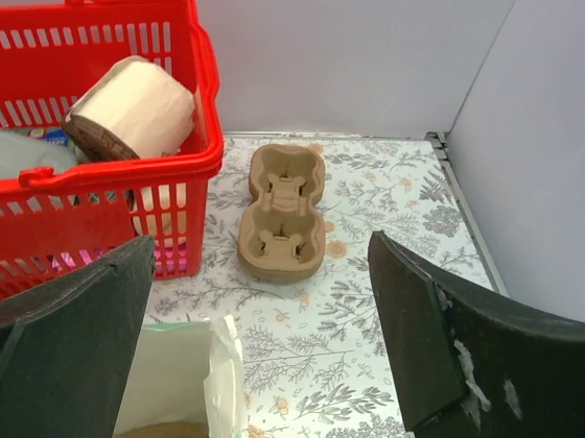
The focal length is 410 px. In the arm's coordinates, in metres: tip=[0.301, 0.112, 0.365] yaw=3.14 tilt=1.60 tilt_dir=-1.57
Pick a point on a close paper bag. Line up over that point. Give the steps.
Close paper bag: at (186, 372)
Going straight down, the gripper lands: below the image
Error right in the image ~ -0.048 m
Error up in the image ~ 0.012 m
Image right, in the arm's axes = (cos(yaw), sin(yaw)) = (cos(3.14), sin(3.14)) = (-1.000, 0.002)
Image up, in the arm's axes = (-sin(yaw), cos(yaw)) = (-0.002, -1.000)
Move = error right * image right + error up * image up = -0.048 * (-1.000, 0.002) + 0.012 * (-0.002, -1.000) = (0.048, -0.012) m
Target = tip + move = (0.301, 0.112) + (0.048, -0.012) = (0.349, 0.100) m
Distance to move = sqrt(0.048**2 + (-0.012)**2) = 0.049 m
Lined up already (within 0.02 m)? 0.049 >= 0.02, so no
